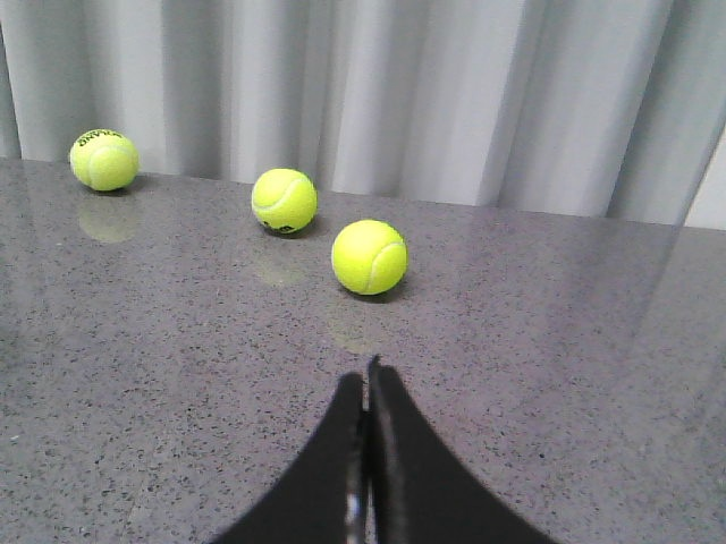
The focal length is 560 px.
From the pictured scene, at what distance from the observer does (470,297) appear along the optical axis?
0.518m

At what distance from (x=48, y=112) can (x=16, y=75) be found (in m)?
0.049

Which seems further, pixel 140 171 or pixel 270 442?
pixel 140 171

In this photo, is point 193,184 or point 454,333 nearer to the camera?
point 454,333

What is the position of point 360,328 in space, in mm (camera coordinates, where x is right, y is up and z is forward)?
(1, -56, 453)

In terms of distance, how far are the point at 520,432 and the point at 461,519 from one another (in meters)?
0.331

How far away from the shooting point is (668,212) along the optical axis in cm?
74.5

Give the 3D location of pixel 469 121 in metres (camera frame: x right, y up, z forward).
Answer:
(0.134, 0.167, 0.683)

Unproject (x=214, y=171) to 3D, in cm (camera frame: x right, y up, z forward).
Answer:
(-18.7, 11.3, 72.5)

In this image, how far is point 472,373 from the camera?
0.419m

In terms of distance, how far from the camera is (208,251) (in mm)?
536

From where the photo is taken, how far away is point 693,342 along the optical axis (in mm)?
494

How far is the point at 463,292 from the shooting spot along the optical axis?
52.3 cm

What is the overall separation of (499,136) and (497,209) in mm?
95

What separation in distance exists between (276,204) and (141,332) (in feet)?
0.638

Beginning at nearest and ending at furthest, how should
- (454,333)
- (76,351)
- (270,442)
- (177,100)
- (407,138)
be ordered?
1. (270,442)
2. (76,351)
3. (454,333)
4. (177,100)
5. (407,138)

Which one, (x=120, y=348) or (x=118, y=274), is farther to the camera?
(x=118, y=274)

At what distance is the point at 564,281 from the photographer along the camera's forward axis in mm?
569

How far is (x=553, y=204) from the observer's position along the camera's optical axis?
746 millimetres

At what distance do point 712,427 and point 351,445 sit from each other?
0.413m

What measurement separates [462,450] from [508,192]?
471 mm

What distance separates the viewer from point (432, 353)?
1.428 ft

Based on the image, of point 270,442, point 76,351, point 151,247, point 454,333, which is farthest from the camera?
point 151,247
